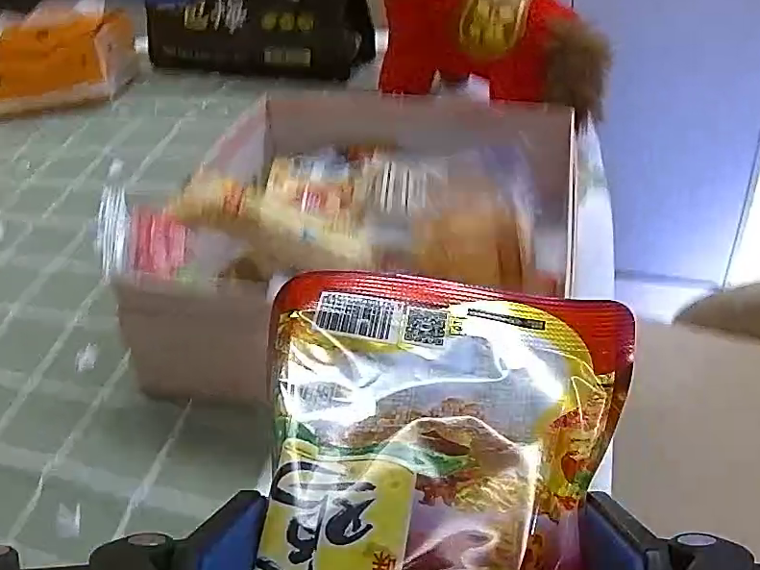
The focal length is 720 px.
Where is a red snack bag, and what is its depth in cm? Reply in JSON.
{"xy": [446, 420], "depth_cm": 12.3}
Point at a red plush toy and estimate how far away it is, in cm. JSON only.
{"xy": [456, 20], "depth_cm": 49.0}
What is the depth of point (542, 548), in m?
0.120
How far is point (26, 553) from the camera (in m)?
0.263
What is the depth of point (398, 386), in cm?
12.5
